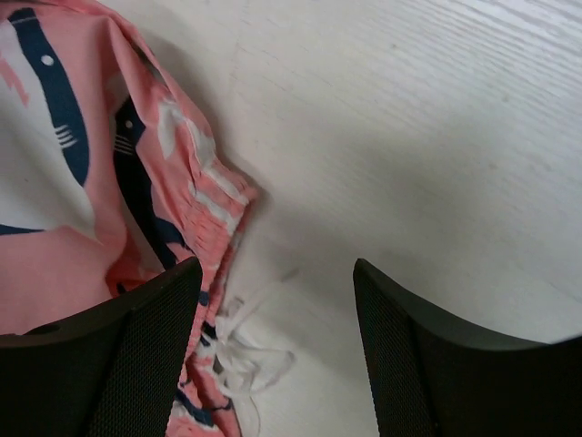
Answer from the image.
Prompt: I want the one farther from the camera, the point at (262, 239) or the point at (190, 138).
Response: the point at (262, 239)

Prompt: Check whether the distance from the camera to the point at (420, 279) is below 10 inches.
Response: yes

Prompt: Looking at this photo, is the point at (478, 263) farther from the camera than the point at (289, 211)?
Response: no

